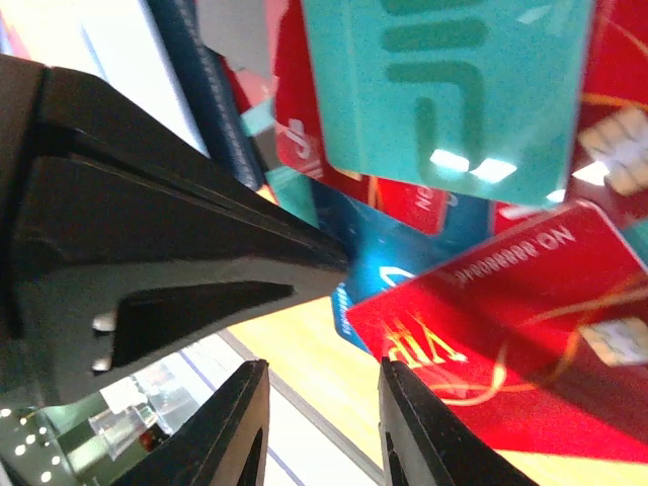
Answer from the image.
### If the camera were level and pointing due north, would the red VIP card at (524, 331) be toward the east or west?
east

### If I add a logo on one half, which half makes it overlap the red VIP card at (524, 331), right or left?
right

